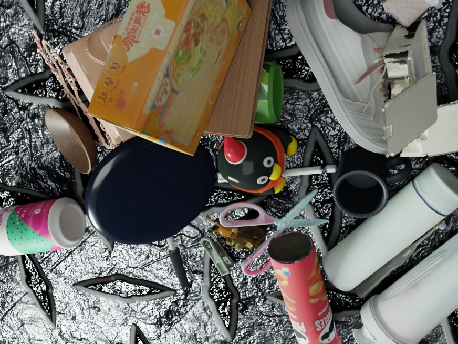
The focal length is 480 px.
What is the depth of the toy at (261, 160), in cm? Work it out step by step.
Edges: (217, 151), (296, 150)
Real span ≈ 10.9 cm
Apparent span = √((296 − 217)² + (151 − 150)²) = 79 px
Distance from the camera = focal length × real span ÷ apparent span = 480 × 10.9 ÷ 79 = 66.2 cm
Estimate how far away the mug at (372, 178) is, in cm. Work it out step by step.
Edges: (339, 160), (408, 176)
Real span ≈ 9.6 cm
Apparent span = √((408 − 339)² + (176 − 160)²) = 71 px
Distance from the camera = focal length × real span ÷ apparent span = 480 × 9.6 ÷ 71 = 64.9 cm
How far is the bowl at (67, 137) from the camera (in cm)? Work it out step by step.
Edges: (51, 108), (88, 173)
Real span ≈ 12.0 cm
Apparent span = √((88 − 51)² + (173 − 108)²) = 75 px
Distance from the camera = focal length × real span ÷ apparent span = 480 × 12.0 ÷ 75 = 76.8 cm
